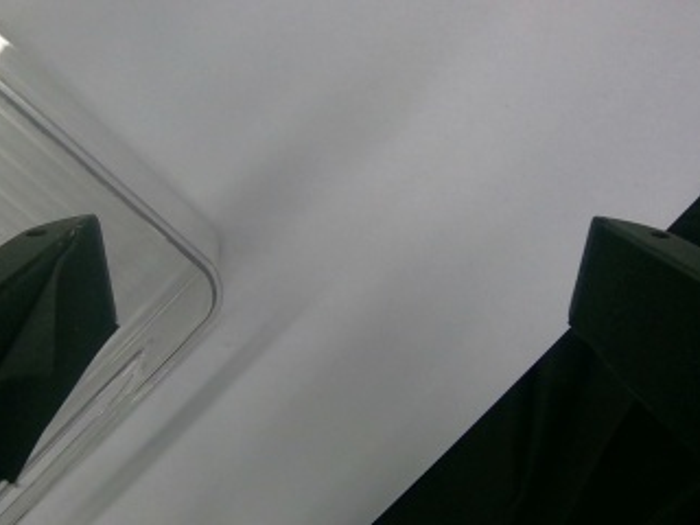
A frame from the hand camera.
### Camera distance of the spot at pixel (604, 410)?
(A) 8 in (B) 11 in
(B)

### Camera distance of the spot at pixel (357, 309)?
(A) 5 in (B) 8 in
(B)

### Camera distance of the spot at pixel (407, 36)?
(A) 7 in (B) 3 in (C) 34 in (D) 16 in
(A)

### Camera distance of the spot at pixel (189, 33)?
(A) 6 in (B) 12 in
(A)

